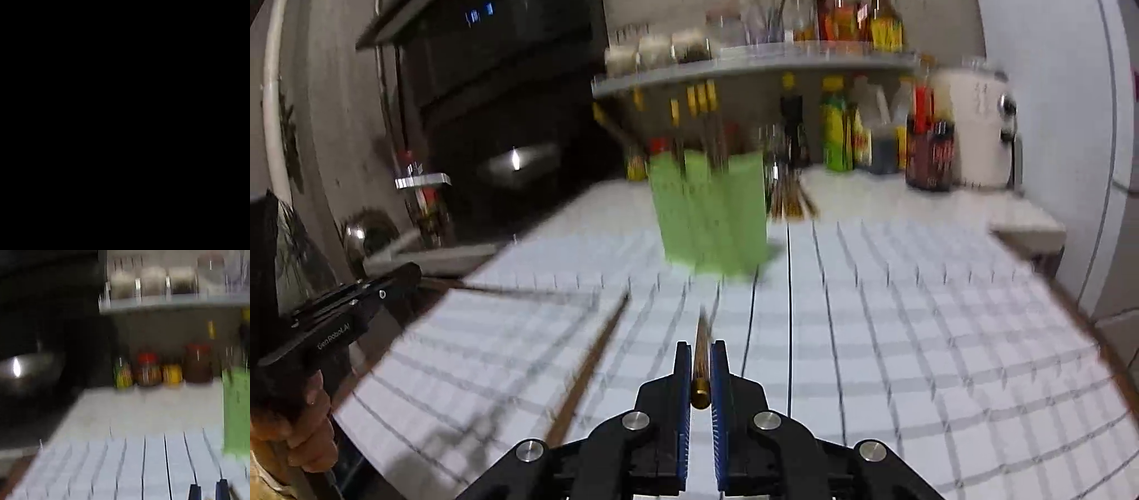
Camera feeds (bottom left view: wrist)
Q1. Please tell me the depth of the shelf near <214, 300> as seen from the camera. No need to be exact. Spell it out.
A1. seven hundred twenty millimetres

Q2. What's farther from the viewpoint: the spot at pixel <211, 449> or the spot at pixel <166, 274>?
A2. the spot at pixel <166, 274>

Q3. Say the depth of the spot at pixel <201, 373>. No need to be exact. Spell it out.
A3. eight hundred thirty millimetres

